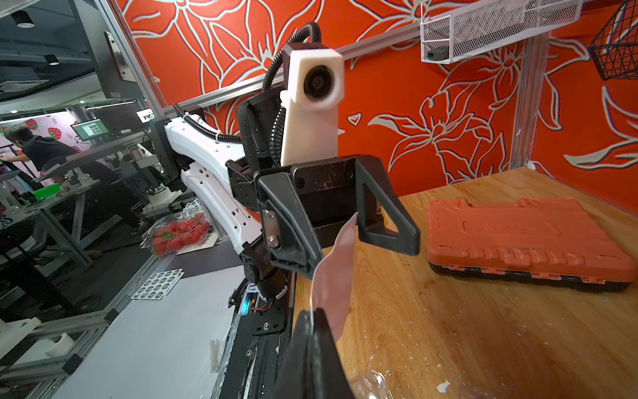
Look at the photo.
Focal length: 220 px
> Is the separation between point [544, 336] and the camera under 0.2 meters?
no
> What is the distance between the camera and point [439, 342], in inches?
The depth is 14.0 inches.
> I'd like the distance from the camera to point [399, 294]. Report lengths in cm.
That's 44.2 centimeters.
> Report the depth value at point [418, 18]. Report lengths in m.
Looks like 0.574 meters.
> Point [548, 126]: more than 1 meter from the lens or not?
no
